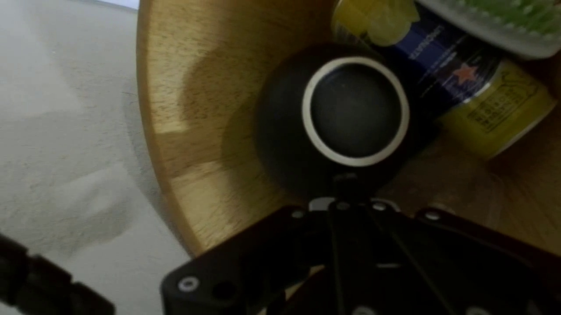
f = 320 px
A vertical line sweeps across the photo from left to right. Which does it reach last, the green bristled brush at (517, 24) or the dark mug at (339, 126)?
the green bristled brush
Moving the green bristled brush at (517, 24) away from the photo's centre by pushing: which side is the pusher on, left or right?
left
